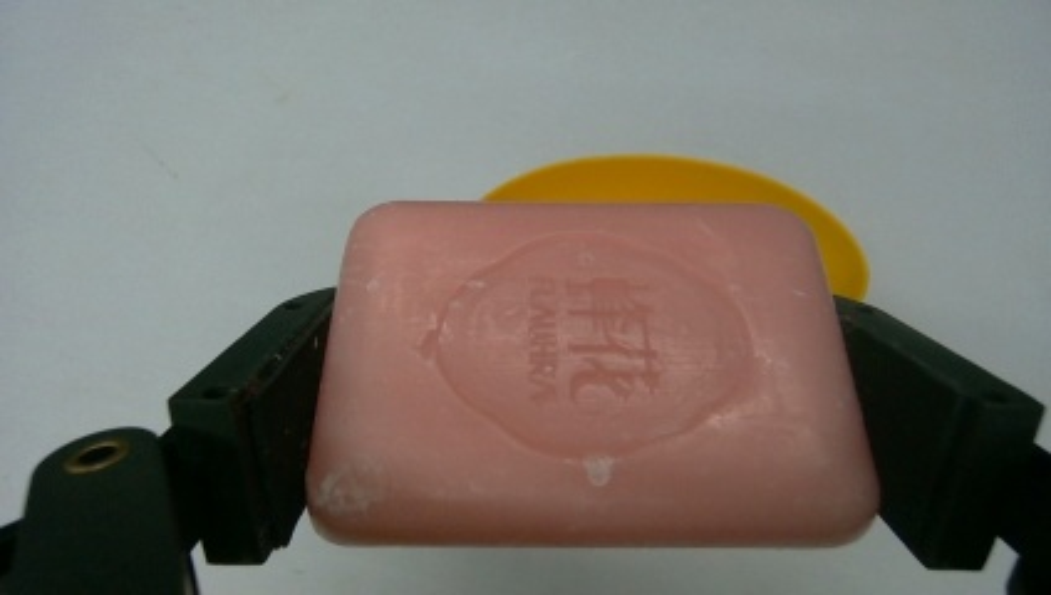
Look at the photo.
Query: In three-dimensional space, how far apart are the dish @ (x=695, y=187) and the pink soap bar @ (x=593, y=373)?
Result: about 131 millimeters
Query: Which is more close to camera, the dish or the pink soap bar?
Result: the pink soap bar
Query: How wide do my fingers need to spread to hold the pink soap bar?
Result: about 48 millimeters
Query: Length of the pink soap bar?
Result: about 73 millimeters
